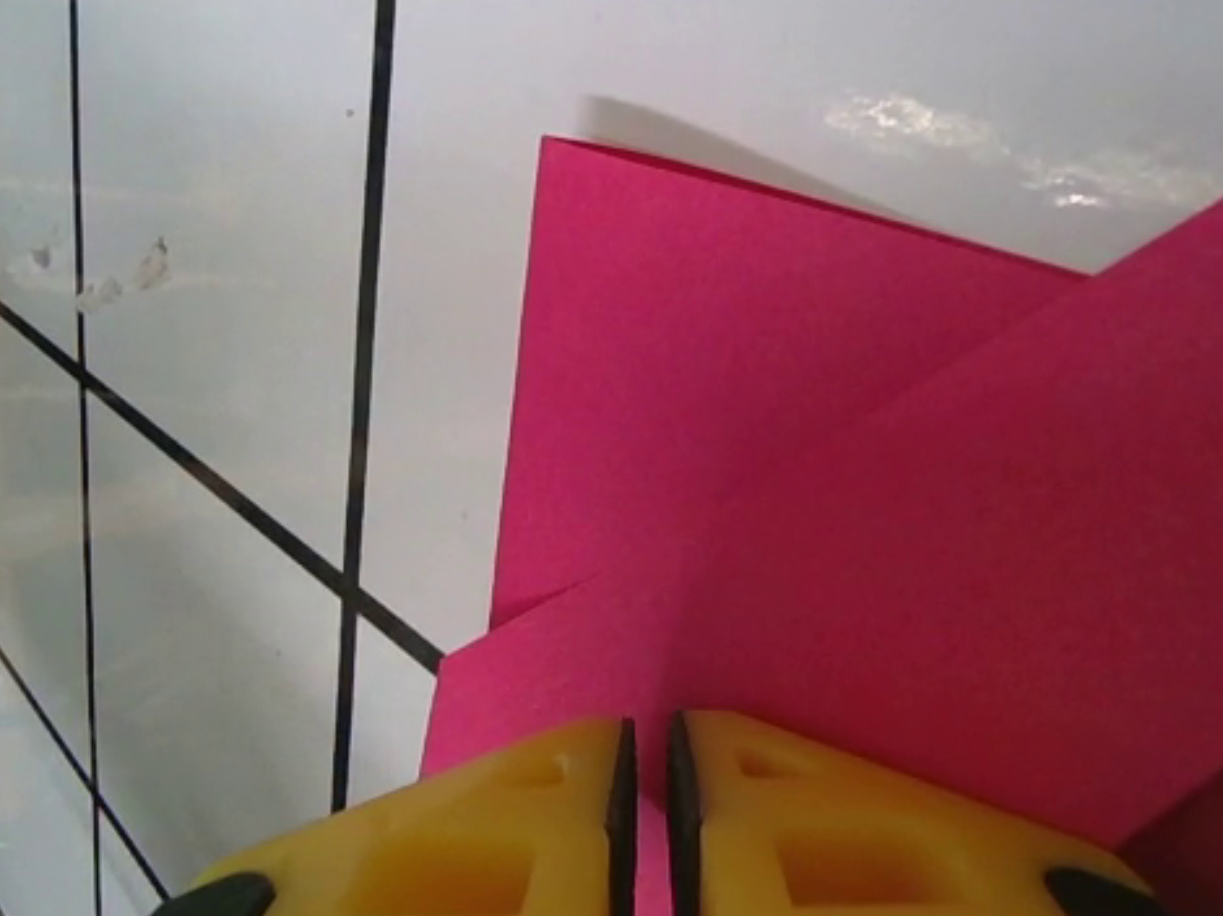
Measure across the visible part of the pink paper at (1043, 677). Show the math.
Real size ≈ 3.1 cm
Edge pixels: (885, 410), (1134, 831)
Size in the image = √((1134 - 885)² + (831 - 410)²) = 489 px
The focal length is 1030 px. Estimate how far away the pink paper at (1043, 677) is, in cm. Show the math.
Depth = focal length · real size / size in the image = 1030 · 3.1 / 489 = 6.5 cm
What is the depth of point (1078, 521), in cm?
6.4
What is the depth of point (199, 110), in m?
0.152
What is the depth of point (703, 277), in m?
0.083
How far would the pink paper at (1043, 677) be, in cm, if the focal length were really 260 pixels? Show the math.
Depth = focal length · real size / size in the image = 260 · 3.1 / 489 = 1.6 cm
